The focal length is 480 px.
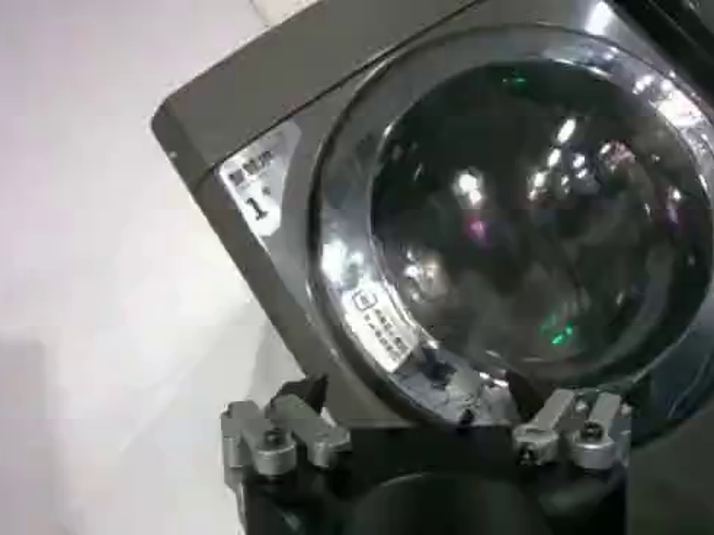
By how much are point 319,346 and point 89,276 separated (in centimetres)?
116.0

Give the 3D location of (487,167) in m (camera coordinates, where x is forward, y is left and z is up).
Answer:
(0.635, -0.178, 0.134)

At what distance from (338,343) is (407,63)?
1.214 feet

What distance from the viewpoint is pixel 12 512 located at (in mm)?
1285

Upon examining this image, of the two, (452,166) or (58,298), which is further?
(58,298)

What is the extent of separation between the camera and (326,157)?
60.6 centimetres

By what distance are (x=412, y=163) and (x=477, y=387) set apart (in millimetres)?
292

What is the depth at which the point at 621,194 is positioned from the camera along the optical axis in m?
0.61

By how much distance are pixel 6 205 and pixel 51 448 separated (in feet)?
2.44

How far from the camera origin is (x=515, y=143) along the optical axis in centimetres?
63.0

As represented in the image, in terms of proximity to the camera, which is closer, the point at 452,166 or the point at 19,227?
the point at 452,166

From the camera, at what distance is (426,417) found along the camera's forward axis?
0.54 metres

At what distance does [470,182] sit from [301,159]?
8.83 inches

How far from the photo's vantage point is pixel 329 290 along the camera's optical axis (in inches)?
22.25

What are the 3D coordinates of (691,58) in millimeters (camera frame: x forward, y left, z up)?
(681, -506, 316)

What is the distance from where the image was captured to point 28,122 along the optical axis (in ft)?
5.32

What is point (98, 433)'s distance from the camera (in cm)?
133.1

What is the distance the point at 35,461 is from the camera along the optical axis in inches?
51.86

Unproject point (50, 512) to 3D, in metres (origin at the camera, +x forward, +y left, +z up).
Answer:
(1.280, 0.777, -0.624)

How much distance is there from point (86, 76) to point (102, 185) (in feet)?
1.37

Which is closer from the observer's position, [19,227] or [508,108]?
[508,108]
